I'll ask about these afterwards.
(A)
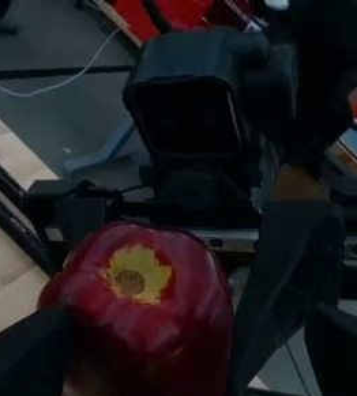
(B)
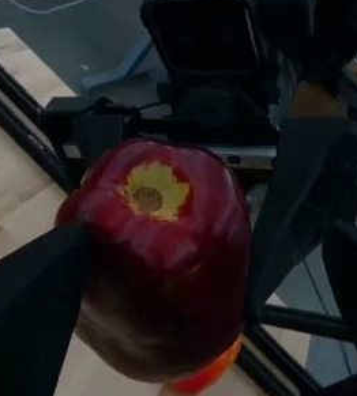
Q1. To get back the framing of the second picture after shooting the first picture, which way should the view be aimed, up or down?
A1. Down

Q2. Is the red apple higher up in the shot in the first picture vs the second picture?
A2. No

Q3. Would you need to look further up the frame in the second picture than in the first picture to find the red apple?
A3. Yes

